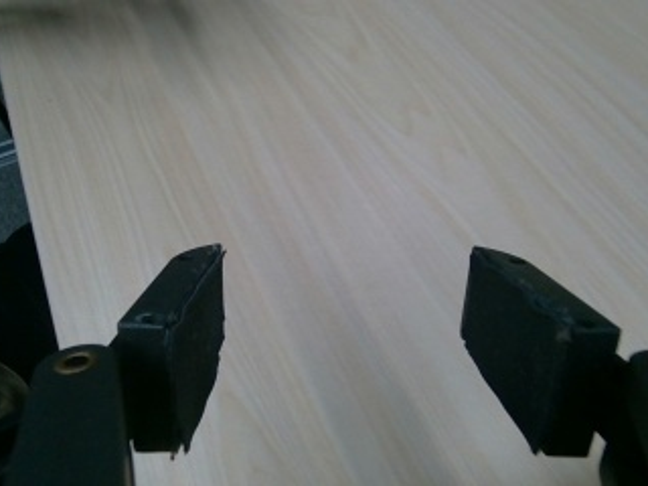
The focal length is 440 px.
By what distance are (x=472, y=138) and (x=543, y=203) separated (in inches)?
2.35

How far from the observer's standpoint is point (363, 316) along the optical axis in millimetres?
230

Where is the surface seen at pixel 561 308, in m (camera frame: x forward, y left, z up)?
(0.074, -0.039, -0.011)

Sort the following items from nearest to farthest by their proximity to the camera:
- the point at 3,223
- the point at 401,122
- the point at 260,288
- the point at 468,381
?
the point at 468,381
the point at 260,288
the point at 401,122
the point at 3,223

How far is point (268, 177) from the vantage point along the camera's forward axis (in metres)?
0.273

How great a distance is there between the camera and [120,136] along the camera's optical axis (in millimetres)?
290

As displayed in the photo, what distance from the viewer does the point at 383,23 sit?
0.343 metres

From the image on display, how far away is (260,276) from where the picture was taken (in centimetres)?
24.2

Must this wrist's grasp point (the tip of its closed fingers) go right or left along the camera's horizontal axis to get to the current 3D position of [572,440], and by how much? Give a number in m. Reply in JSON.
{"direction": "right", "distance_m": 0.038}

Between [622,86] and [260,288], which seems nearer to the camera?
[260,288]

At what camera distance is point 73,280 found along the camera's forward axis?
9.47 inches

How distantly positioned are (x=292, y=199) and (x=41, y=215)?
0.508 feet

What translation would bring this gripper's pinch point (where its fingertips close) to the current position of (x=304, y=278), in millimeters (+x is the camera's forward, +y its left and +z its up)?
(128, 14, -13)

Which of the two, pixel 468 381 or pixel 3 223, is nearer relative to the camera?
pixel 468 381

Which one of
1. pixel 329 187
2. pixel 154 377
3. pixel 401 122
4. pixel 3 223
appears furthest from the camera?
pixel 3 223

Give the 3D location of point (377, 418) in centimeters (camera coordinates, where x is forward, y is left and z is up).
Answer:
(20.7, -2.5, -8.2)

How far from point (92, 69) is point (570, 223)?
1.123ft

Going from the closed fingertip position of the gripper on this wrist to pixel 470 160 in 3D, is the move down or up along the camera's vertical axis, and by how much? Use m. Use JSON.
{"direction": "up", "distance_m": 0.057}

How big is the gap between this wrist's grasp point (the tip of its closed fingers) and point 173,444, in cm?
5.7

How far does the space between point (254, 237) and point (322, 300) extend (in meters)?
0.055

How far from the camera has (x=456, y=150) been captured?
0.925ft

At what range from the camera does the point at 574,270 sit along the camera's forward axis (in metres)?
0.243

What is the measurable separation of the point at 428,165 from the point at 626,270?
12.1 cm

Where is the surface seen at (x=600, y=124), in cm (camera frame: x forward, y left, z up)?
(29.2, -17.8, 7.7)

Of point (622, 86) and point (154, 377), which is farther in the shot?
point (622, 86)

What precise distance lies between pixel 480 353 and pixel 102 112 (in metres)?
0.301

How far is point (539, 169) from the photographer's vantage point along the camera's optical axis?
275 mm
